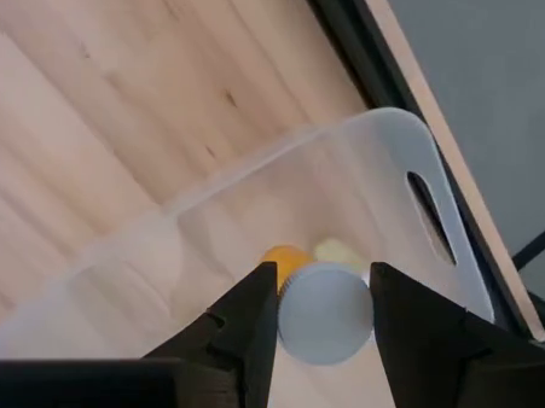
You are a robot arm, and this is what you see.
Which of these two is further from the camera: the spot at (382,27), the spot at (445,92)? Tell me briefly.
I think the spot at (445,92).
Which of these two is further from the camera: the spot at (248,192), the spot at (54,86)? Tell me briefly.
I think the spot at (248,192).
Which of these two is further from the camera: the spot at (68,367), the spot at (162,216)? Tell me briefly.
I think the spot at (162,216).
Give me the range from the camera to the spot at (226,12). Tell me briefly.
Its depth is about 20.7 centimetres.
Distance of the spot at (248,192) relative to the spot at (54,86)? Tell me briefly.
approx 11.1 centimetres
